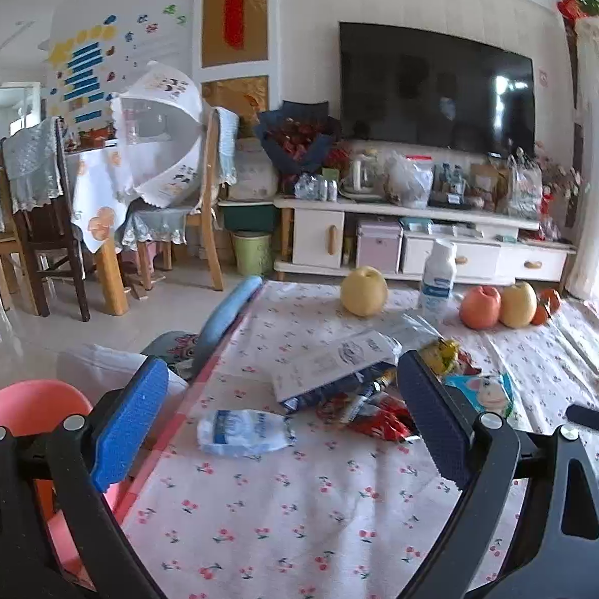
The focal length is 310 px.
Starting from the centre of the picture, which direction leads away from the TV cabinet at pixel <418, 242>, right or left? left
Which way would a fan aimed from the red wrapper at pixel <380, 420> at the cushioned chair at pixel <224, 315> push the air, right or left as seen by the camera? left
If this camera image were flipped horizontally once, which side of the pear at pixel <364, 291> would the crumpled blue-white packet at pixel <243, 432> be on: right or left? right
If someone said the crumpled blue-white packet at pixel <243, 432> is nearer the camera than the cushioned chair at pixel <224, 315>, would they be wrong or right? right
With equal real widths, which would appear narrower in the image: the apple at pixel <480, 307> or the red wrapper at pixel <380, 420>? the apple
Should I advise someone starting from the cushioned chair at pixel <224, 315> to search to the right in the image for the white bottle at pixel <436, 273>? yes
